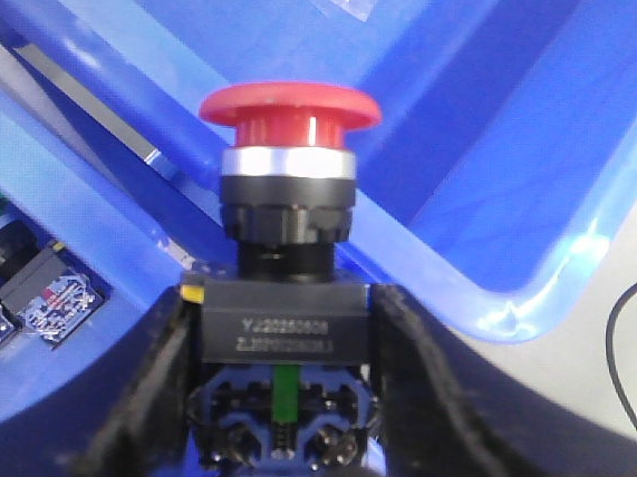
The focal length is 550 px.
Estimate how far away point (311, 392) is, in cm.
10.1
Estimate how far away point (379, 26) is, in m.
0.375
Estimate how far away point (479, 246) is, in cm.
23.2
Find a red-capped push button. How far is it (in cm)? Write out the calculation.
Position in the image: (269, 113)
Edges: (200, 113), (380, 117)
Size in pixels = √((380 − 200)² + (117 − 113)²) = 180 px
Physical size ≈ 3.5 cm
Depth = focal length × physical size ÷ size in pixels = 550 × 3.5 ÷ 180 = 10.7 cm
